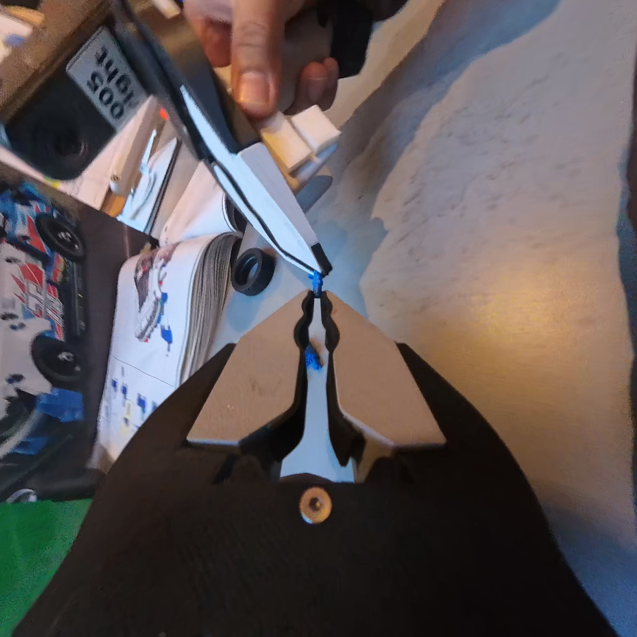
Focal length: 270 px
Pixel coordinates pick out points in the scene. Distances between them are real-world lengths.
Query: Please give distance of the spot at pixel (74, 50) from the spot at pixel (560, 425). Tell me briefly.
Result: About 271 mm, straight-line.
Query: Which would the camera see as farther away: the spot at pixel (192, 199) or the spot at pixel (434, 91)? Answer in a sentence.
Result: The spot at pixel (192, 199), it's more distant.
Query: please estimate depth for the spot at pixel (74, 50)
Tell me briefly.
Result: About 128 mm.
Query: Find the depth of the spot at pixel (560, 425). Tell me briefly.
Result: 102 mm or so.
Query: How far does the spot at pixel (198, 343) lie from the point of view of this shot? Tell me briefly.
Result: About 251 mm.
